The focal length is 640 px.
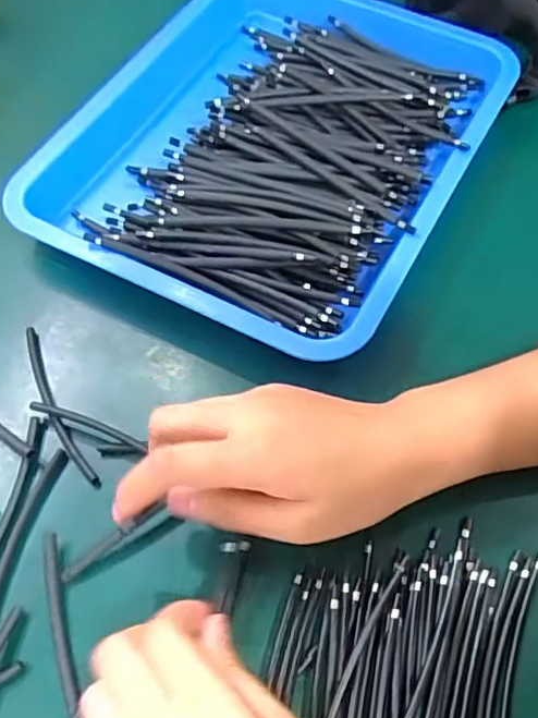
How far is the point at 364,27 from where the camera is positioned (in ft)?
1.781

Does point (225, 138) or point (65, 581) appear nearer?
point (65, 581)

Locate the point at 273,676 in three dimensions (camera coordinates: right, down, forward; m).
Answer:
(0.002, 0.158, 0.305)

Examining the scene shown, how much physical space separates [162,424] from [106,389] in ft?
0.370

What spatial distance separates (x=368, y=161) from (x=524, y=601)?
11.54 inches

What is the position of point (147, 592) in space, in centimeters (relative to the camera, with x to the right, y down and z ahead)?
(-6.4, 12.4, 33.3)

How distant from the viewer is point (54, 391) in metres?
0.404

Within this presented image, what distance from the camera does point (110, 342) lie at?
414 millimetres

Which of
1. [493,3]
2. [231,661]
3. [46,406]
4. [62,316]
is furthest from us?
[493,3]

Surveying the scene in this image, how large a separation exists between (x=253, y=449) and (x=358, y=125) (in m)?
0.293

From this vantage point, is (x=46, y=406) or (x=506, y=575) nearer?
(x=506, y=575)

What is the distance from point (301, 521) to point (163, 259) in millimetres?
199

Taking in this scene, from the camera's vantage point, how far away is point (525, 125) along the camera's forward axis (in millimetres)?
539

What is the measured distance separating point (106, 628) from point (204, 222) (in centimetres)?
24.6

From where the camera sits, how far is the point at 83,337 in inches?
16.44

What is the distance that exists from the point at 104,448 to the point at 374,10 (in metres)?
0.414

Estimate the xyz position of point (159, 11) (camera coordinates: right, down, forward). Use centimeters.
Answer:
(-10.3, -33.2, 65.4)

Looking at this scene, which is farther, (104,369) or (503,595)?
(104,369)

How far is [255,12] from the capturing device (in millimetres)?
567

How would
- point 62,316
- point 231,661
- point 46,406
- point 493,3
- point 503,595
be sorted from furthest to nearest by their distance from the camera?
point 493,3, point 62,316, point 46,406, point 503,595, point 231,661

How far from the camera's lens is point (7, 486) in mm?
368

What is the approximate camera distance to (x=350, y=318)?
410 mm

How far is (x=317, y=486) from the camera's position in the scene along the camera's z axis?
28.6 centimetres
